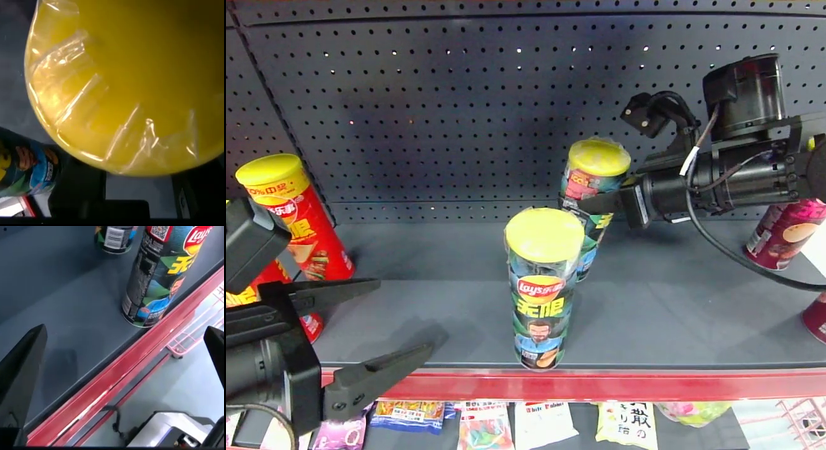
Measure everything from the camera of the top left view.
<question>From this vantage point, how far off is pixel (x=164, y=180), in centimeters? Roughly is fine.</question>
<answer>Somewhere near 24cm.</answer>
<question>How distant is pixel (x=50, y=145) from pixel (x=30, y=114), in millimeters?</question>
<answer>I'd say 59mm.</answer>
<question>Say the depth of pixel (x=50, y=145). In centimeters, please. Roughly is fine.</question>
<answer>About 28cm.</answer>
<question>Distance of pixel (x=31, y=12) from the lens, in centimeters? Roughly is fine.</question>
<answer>About 38cm from the camera.</answer>
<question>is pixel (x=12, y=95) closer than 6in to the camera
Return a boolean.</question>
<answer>false</answer>
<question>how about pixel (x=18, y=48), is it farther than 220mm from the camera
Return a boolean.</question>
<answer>true</answer>
